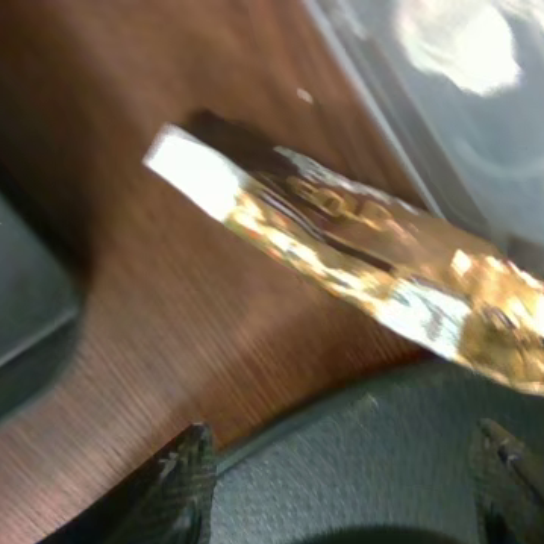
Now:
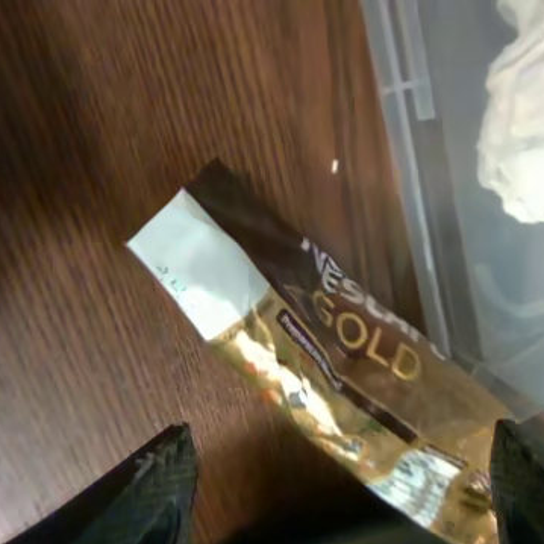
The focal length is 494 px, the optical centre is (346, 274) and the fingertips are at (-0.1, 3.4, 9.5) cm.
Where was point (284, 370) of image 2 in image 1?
[274, 231]
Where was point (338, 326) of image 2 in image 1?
[316, 199]
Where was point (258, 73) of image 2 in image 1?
[225, 46]
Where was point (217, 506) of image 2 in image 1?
[294, 375]
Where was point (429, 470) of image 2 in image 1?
[431, 304]
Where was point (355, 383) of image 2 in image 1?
[335, 235]
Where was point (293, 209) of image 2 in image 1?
[283, 136]
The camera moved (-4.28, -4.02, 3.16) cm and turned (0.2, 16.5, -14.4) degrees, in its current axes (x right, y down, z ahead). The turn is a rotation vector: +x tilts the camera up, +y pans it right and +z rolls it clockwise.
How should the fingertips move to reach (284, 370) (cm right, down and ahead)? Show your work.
Match in image 1: (274, 231)
Lens distortion: small
With the camera's turn undone = (274, 231) rotated by (-0.2, -16.5, 14.4) degrees = (134, 192)
Parallax in y = 192 - 370 = -178 px
Pixels from centre = 192 - 274 = -82 px
Depth = (focal length · move down - pixels from centre · move ahead) / parallax = (494 · (-4.02) - (-82) · 3.16) / (-178) = (-1985.88 - (-259.12)) / (-178) = -1726.76 / (-178) = 9.7 cm
Right of the camera = (x - centre x) · depth / focal length = (284 - 346) · 9.7 / 494 = -1.2 cm
Down from the camera = (y - centre y) · depth / focal length = (370 - 274) · 9.7 / 494 = 1.9 cm
Offset = (right, down, depth) - fingertips = (-1.2, 1.9, 9.7) - (-0.1, 3.4, 9.5) = (-1.1, -1.5, 0.2) cm
Between the fingers? maybe
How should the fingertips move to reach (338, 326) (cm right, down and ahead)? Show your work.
Match in image 1: (316, 199)
Lens distortion: small
With the camera's turn undone = (316, 199) rotated by (-0.2, -16.5, 14.4) degrees = (189, 173)
Parallax in y = 173 - 326 = -153 px
Pixels from centre = 173 - 274 = -101 px
Depth = (focal length · move down - pixels from centre · move ahead) / parallax = (494 · (-4.02) - (-101) · 3.16) / (-153) = (-1985.88 - (-319.16)) / (-153) = -1666.72 / (-153) = 10.9 cm
Right of the camera = (x - centre x) · depth / focal length = (338 - 346) · 10.9 / 494 = -0.2 cm
Down from the camera = (y - centre y) · depth / focal length = (326 - 274) · 10.9 / 494 = 1.1 cm
Offset = (right, down, depth) - fingertips = (-0.2, 1.1, 10.9) - (-0.1, 3.4, 9.5) = (-0.1, -2.3, 1.4) cm
Between the fingers? no
